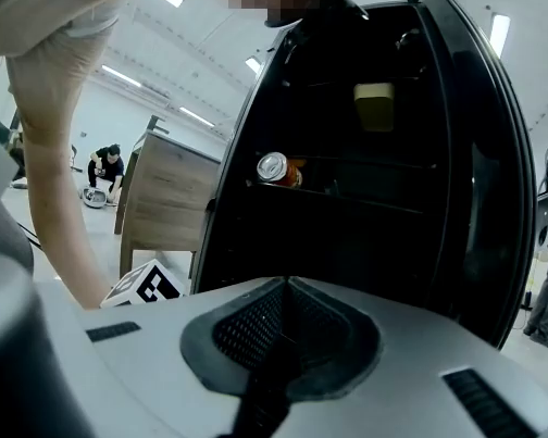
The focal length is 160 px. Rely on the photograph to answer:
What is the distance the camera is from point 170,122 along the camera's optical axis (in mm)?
3819

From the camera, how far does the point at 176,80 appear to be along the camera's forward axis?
286.5cm

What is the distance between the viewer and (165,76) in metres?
2.686

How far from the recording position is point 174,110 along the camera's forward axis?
379.6 centimetres

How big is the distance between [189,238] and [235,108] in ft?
14.234

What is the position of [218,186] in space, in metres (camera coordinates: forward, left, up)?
(0.314, 0.111, 0.062)

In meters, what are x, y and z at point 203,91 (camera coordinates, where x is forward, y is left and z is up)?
(3.290, 1.870, 3.136)

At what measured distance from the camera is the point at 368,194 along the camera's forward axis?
0.445m

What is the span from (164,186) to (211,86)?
149.14 inches

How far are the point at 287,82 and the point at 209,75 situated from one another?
3805 mm

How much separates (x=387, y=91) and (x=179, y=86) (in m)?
4.921

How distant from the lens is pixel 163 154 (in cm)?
74.3

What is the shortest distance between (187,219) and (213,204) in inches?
30.57

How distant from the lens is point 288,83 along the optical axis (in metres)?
0.358

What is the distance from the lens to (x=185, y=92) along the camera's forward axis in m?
3.384

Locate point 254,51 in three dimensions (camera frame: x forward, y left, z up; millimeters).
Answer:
(1912, 398, 2747)

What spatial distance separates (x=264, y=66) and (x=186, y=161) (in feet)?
2.368

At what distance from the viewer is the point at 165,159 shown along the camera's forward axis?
758mm
